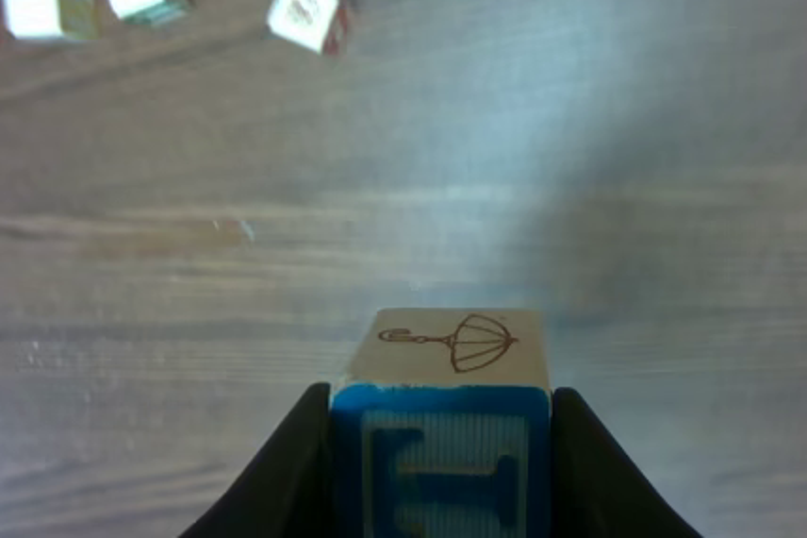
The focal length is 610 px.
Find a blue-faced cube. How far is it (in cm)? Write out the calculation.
Position in the image: (440, 406)
Endpoints: (334, 423), (549, 423)
Size in the image = 549 - 334 = 215 px
Real size ~ 2.8 cm
Distance = focal length * real size / size in the image = 610 * 2.8 / 215 = 7.9 cm
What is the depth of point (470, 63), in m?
0.333
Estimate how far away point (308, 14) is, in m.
0.314
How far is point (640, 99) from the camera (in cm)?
32.1
